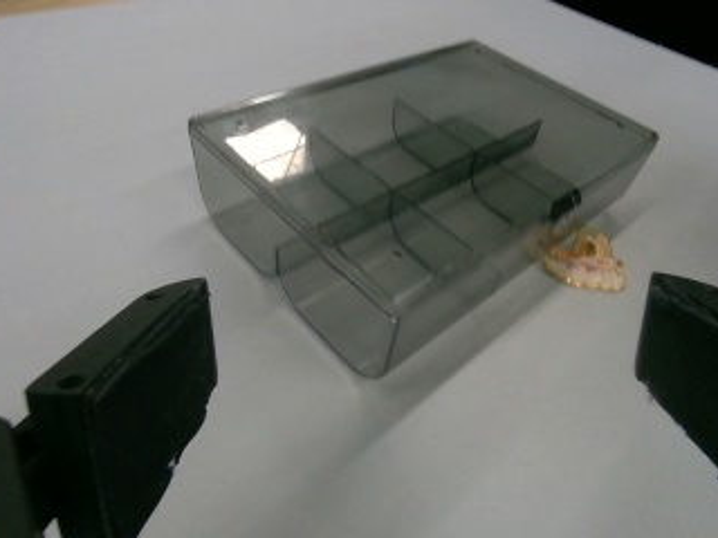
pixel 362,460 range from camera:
6.2 inches
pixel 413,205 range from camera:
9.2 inches
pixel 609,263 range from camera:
8.8 inches
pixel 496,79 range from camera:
11.1 inches
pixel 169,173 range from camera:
9.8 inches
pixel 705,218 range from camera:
10.6 inches
